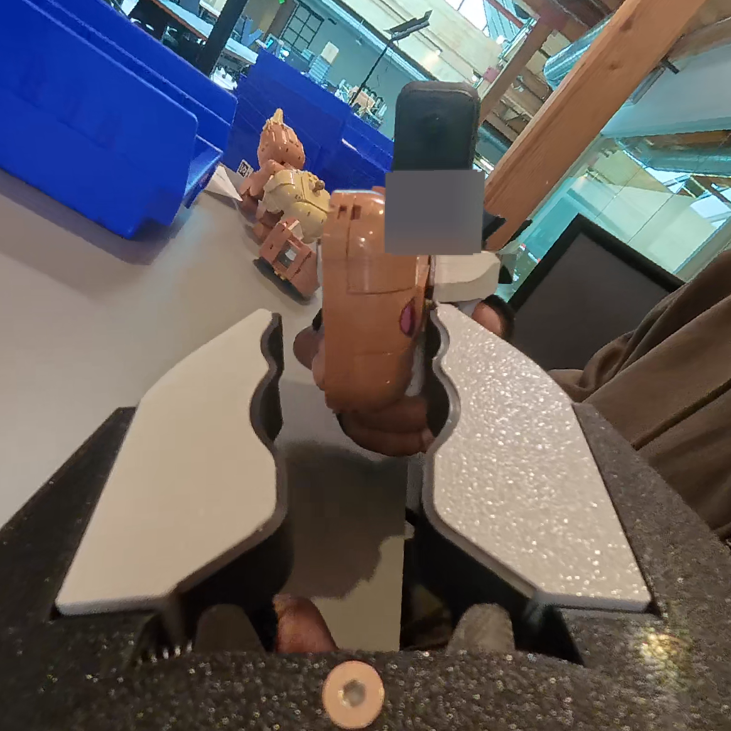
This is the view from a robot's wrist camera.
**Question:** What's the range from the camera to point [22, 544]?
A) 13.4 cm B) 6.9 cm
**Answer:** B

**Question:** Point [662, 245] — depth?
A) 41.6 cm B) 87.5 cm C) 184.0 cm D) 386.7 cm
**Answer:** D

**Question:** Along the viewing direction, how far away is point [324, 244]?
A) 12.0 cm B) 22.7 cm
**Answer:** A

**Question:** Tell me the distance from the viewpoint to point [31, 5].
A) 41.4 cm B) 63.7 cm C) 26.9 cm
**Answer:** C

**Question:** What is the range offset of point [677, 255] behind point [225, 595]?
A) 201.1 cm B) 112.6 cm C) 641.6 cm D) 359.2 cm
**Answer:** D

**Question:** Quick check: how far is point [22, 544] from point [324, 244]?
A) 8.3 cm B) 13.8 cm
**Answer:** A

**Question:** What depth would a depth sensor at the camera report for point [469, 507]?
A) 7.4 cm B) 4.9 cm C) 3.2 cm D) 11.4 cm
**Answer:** A

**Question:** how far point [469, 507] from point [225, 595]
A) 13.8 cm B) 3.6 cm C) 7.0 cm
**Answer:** B

